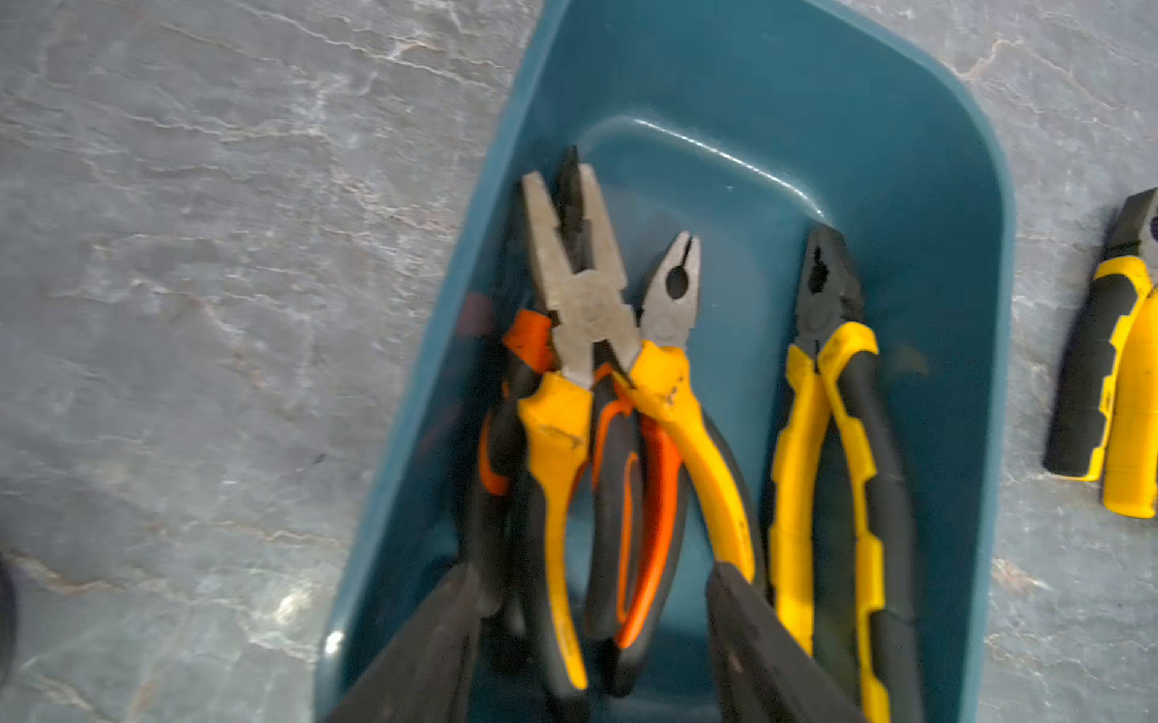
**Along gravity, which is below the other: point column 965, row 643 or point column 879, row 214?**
Point column 879, row 214.

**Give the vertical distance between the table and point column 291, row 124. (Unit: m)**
Roughly 0.000 metres.

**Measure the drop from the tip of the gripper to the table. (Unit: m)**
Roughly 0.065 metres.

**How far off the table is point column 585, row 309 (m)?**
Roughly 0.050 metres.

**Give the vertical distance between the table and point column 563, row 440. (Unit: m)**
Roughly 0.050 metres.

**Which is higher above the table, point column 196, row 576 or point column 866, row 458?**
Point column 866, row 458.

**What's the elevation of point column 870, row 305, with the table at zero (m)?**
Roughly 0.025 metres.

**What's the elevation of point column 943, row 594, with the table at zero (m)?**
Roughly 0.061 metres.

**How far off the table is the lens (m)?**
Roughly 0.165 metres.

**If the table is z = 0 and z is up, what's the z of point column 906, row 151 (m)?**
Roughly 0.047 metres.

